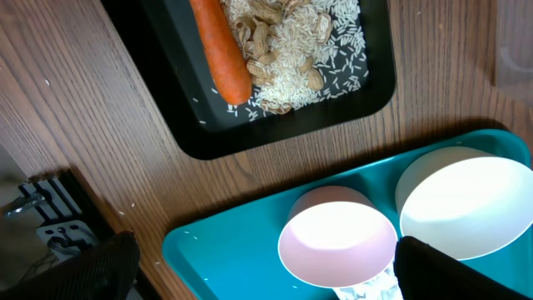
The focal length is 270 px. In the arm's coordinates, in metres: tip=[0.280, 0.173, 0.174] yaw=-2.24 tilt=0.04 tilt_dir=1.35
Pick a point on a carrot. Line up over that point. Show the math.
Carrot: at (230, 74)
Where the gripper would land: (273, 101)
Gap right in the picture ~ -0.035 m
Gap up in the picture ~ 0.028 m
Picture right, in the arm's axes = (cos(yaw), sin(yaw)) = (cos(-2.24), sin(-2.24)) = (-0.620, -0.784)
Picture up, in the arm's axes = (-sin(yaw), cos(yaw)) = (0.784, -0.620)
Move = gap right * picture right + gap up * picture up = -0.035 * (-0.620, -0.784) + 0.028 * (0.784, -0.620) = (0.044, 0.010) m
Goal = tip + move = (0.280, 0.173) + (0.044, 0.010) = (0.324, 0.183) m
Distance to move = sqrt(0.044**2 + 0.010**2) = 0.045 m
Lined up to begin with (within 0.02 m)? 0.045 >= 0.02, so no
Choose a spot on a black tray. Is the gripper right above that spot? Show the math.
Black tray: at (154, 23)
Where the gripper would land: (273, 101)
Gap right in the picture ~ -0.101 m
Gap up in the picture ~ 0.064 m
Picture right, in the arm's axes = (cos(yaw), sin(yaw)) = (cos(-2.24), sin(-2.24)) = (-0.620, -0.784)
Picture up, in the arm's axes = (-sin(yaw), cos(yaw)) = (0.784, -0.620)
Move = gap right * picture right + gap up * picture up = -0.101 * (-0.620, -0.784) + 0.064 * (0.784, -0.620) = (0.113, 0.040) m
Goal = tip + move = (0.280, 0.173) + (0.113, 0.040) = (0.393, 0.213) m
Distance to move = sqrt(0.113**2 + 0.040**2) = 0.120 m
Lined up (within 0.02 m)? 0.120 >= 0.02, so no
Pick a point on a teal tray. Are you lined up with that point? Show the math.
Teal tray: at (221, 249)
Where the gripper would land: (273, 101)
Gap right in the picture ~ -0.062 m
Gap up in the picture ~ -0.200 m
Picture right, in the arm's axes = (cos(yaw), sin(yaw)) = (cos(-2.24), sin(-2.24)) = (-0.620, -0.784)
Picture up, in the arm's axes = (-sin(yaw), cos(yaw)) = (0.784, -0.620)
Move = gap right * picture right + gap up * picture up = -0.062 * (-0.620, -0.784) + (-0.200) * (0.784, -0.620) = (-0.118, 0.173) m
Goal = tip + move = (0.280, 0.173) + (-0.118, 0.173) = (0.162, 0.346) m
Distance to move = sqrt((-0.118)**2 + 0.173**2) = 0.209 m
Lined up (within 0.02 m)? 0.209 >= 0.02, so no
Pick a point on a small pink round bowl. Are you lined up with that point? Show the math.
Small pink round bowl: at (337, 241)
Where the gripper would land: (273, 101)
Gap right in the picture ~ 0.082 m
Gap up in the picture ~ -0.170 m
Picture right, in the arm's axes = (cos(yaw), sin(yaw)) = (cos(-2.24), sin(-2.24)) = (-0.620, -0.784)
Picture up, in the arm's axes = (-sin(yaw), cos(yaw)) = (0.784, -0.620)
Move = gap right * picture right + gap up * picture up = 0.082 * (-0.620, -0.784) + (-0.170) * (0.784, -0.620) = (-0.184, 0.041) m
Goal = tip + move = (0.280, 0.173) + (-0.184, 0.041) = (0.096, 0.214) m
Distance to move = sqrt((-0.184)**2 + 0.041**2) = 0.189 m
Lined up (within 0.02 m)? 0.189 >= 0.02, so no
